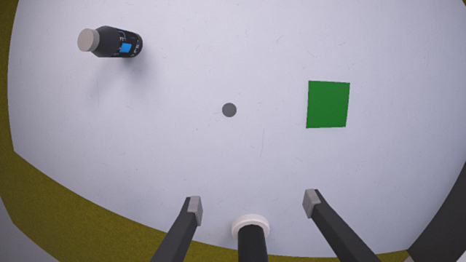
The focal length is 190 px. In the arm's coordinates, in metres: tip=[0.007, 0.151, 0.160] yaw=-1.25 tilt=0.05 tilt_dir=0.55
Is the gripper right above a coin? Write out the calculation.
Coin: at (228, 110)
Where the gripper would land: (242, 121)
Offset right in the picture ≈ -0.022 m
Offset up in the picture ≈ 0.022 m
Picture right, in the arm's axes = (cos(yaw), sin(yaw)) = (cos(-1.25), sin(-1.25)) = (0.315, -0.949)
Picture up, in the arm's axes = (-sin(yaw), cos(yaw)) = (0.949, 0.315)
Move = offset right × picture right + offset up × picture up = -0.022 × (0.315, -0.949) + 0.022 × (0.949, 0.315) = (0.014, 0.028) m
Goal = tip + move = (0.007, 0.151) + (0.014, 0.028) = (0.021, 0.179) m
Distance to move = √(0.014² + 0.028²) = 0.031 m
Lined up (within 0.02 m)? 0.031 ≥ 0.02, so no
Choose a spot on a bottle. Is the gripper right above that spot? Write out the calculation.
Bottle: at (110, 42)
Where the gripper would land: (242, 121)
Offset right in the picture ≈ -0.173 m
Offset up in the picture ≈ 0.149 m
Picture right, in the arm's axes = (cos(yaw), sin(yaw)) = (cos(-1.25), sin(-1.25)) = (0.315, -0.949)
Picture up, in the arm's axes = (-sin(yaw), cos(yaw)) = (0.949, 0.315)
Move = offset right × picture right + offset up × picture up = -0.173 × (0.315, -0.949) + 0.149 × (0.949, 0.315) = (0.087, 0.211) m
Goal = tip + move = (0.007, 0.151) + (0.087, 0.211) = (0.094, 0.362) m
Distance to move = √(0.087² + 0.211²) = 0.228 m
Lined up (within 0.02 m)? 0.228 ≥ 0.02, so no
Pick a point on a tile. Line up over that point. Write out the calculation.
Tile: at (327, 104)
Where the gripper would land: (242, 121)
Offset right in the picture ≈ 0.159 m
Offset up in the picture ≈ 0.028 m
Picture right, in the arm's axes = (cos(yaw), sin(yaw)) = (cos(-1.25), sin(-1.25)) = (0.315, -0.949)
Picture up, in the arm's axes = (-sin(yaw), cos(yaw)) = (0.949, 0.315)
Move = offset right × picture right + offset up × picture up = 0.159 × (0.315, -0.949) + 0.028 × (0.949, 0.315) = (0.077, -0.142) m
Goal = tip + move = (0.007, 0.151) + (0.077, -0.142) = (0.084, 0.009) m
Distance to move = √(0.077² + (-0.142)²) = 0.162 m
Lined up to begin with (within 0.02 m)? 0.162 ≥ 0.02, so no
